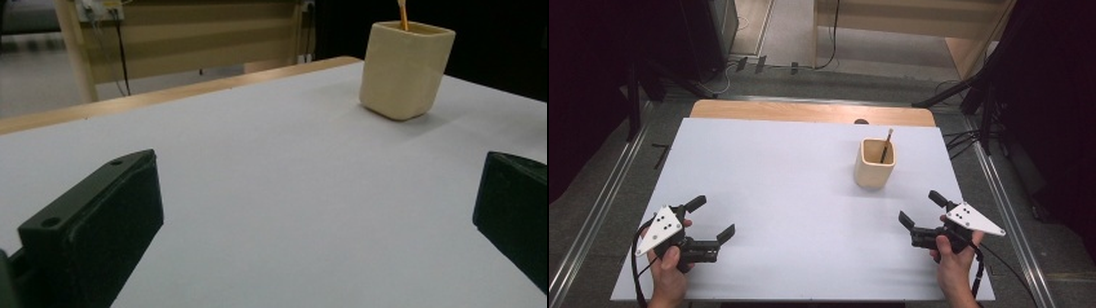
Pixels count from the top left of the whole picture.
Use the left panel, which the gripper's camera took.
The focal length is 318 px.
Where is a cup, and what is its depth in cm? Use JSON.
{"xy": [406, 69], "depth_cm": 37.9}
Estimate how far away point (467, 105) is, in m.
0.482
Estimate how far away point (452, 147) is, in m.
0.367
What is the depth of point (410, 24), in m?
0.434
